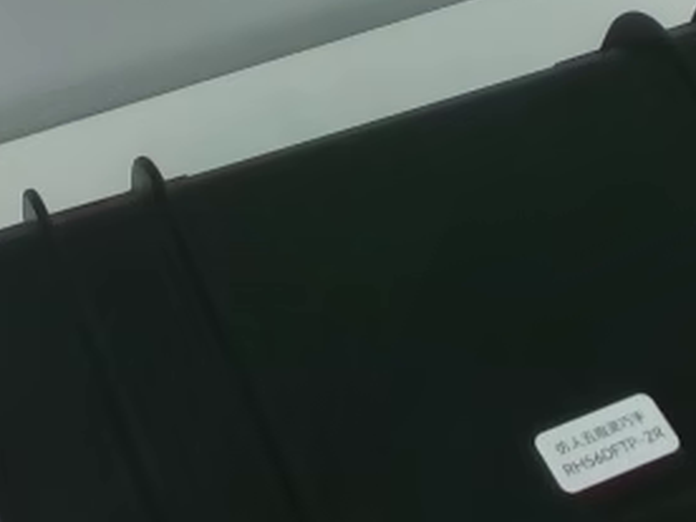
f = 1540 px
Are the camera and the spot @ column 482, row 470 less than 20cm apart? Answer yes or no.
=> no
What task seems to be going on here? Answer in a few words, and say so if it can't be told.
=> Can't tell; just a close view of a dark case
How far does the point at column 180, row 132 lie from the point of view of this shot? Roughly is fine.
=> approx. 53cm
camera to the point at column 614, row 371 distance pls
Roughly is fine.
=> approx. 35cm
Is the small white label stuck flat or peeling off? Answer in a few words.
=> Stuck flat
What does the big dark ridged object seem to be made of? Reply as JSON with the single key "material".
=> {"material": "plastic"}
